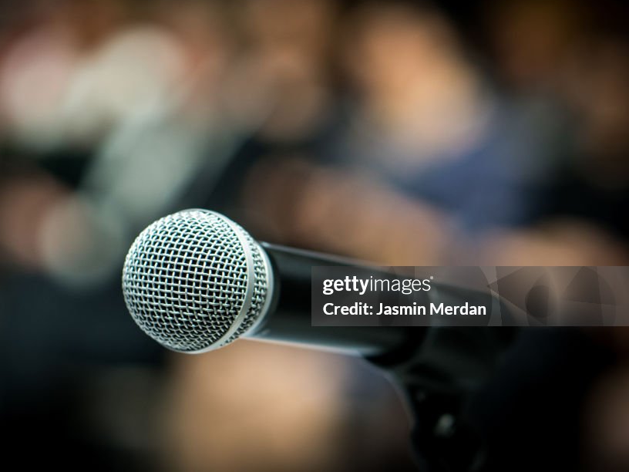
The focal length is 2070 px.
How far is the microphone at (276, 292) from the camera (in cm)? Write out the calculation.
Opposite edges: (124, 260), (491, 367)
Real size across the view ≈ 13.4 cm
Apparent size = √((491 - 124)² + (367 - 260)²) = 382 px
Distance from the camera = focal length × real size / apparent size = 2070 × 13.4 / 382 = 72.6 cm
